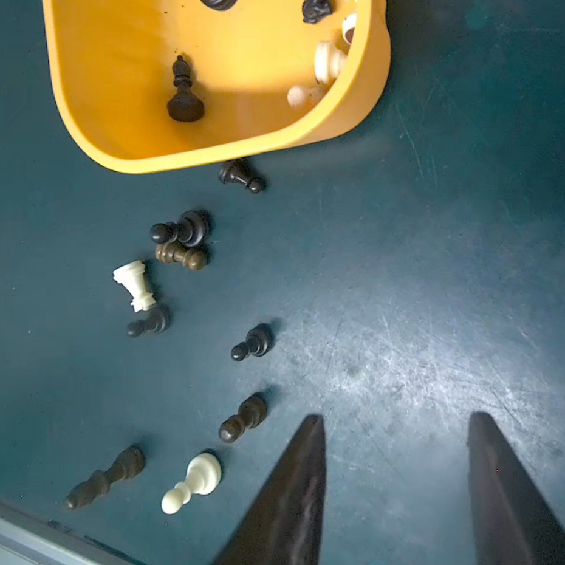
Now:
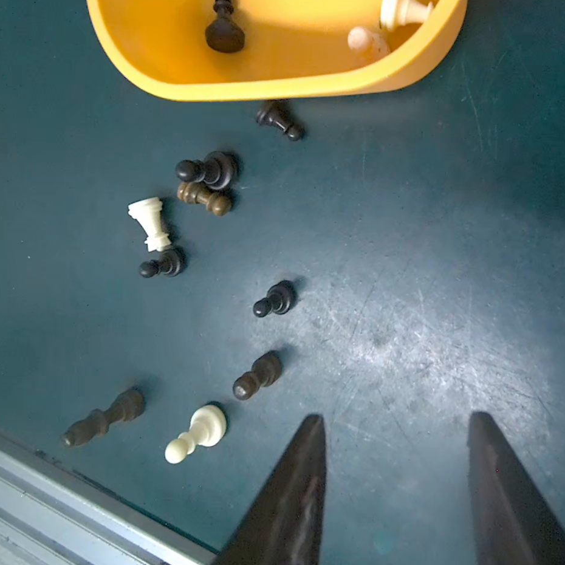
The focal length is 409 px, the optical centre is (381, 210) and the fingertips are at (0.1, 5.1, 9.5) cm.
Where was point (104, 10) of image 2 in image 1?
[69, 104]
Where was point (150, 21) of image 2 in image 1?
[114, 105]
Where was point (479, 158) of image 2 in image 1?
[421, 187]
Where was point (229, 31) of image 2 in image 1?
[189, 102]
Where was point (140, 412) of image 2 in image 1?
[140, 468]
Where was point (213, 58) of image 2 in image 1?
[176, 128]
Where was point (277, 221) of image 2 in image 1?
[249, 269]
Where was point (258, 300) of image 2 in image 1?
[236, 345]
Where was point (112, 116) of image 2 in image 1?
[90, 196]
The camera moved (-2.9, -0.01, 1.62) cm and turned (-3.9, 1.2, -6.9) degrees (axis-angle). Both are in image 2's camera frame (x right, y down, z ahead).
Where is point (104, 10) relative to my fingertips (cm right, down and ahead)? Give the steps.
In image 1: (69, 104)
Lens distortion: small
Without the rotation = (69, 104) rotated by (3.9, -1.2, 6.9) degrees = (65, 33)
Shift in x = 65 − 104 = -39 px
Pixels from centre = 65 − 381 = -316 px
Depth = (focal length × move right − pixels from centre × move ahead) ÷ shift = (409 × (-2.9) − (-316) × 1.62) ÷ (-39) = (-1186.1 − (-511.92)) ÷ (-39) = -674.18 ÷ (-39) = 17.3 cm
Right of the camera ≈ -11.7 cm
Down from the camera ≈ -8.0 cm
From the fingertips = (right, down, depth) − fingertips = (-11.7, -8.0, 17.3) − (0.1, 5.1, 9.5) = (-11.8, -13.1, 7.8) cm
Would closing now pinch that exact spot? no
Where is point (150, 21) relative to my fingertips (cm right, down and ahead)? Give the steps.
In image 1: (114, 105)
Lens distortion: small
Without the rotation = (114, 105) rotated by (3.9, -1.2, 6.9) degrees = (112, 40)
Shift in x = 112 − 150 = -38 px
Pixels from centre = 112 − 381 = -269 px
Depth = (focal length × move right − pixels from centre × move ahead) ÷ shift = (409 × (-2.9) − (-269) × 1.62) ÷ (-38) = (-1186.1 − (-435.78)) ÷ (-38) = -750.32 ÷ (-38) = 19.7 cm
Right of the camera ≈ -11.1 cm
Down from the camera ≈ -8.5 cm
From the fingertips = (right, down, depth) − fingertips = (-11.1, -8.5, 19.7) − (0.1, 5.1, 9.5) = (-11.2, -13.6, 10.2) cm
Would closing now pinch that exact spot? no
